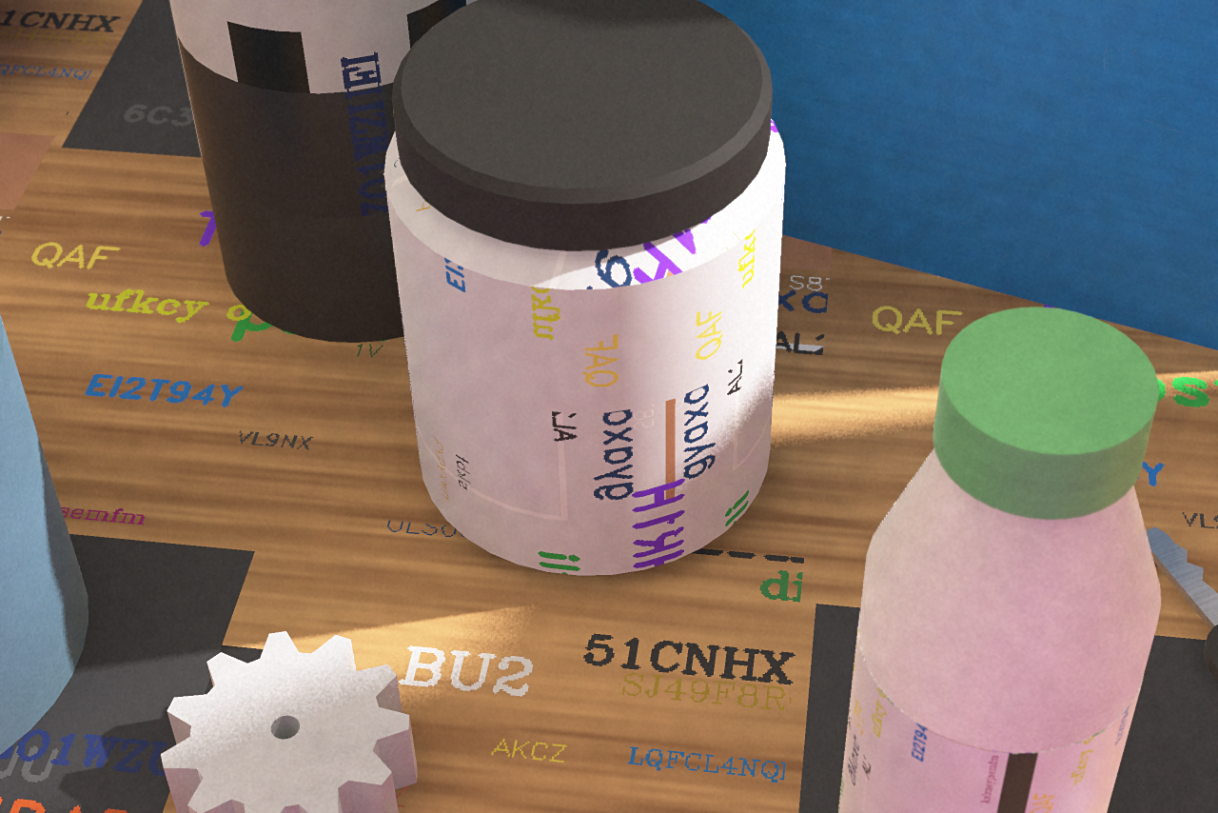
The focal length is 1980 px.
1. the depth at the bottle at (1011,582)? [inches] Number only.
11.2
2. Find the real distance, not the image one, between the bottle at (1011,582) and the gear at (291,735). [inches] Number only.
6.7
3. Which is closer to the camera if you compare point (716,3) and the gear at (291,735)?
gear at (291,735)
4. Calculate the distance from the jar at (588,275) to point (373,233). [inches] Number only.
4.4
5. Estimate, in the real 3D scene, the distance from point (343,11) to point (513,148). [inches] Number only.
3.1
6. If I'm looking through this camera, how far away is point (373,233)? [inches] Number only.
18.6
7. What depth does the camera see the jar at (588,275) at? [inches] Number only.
14.7
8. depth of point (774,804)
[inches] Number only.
15.5
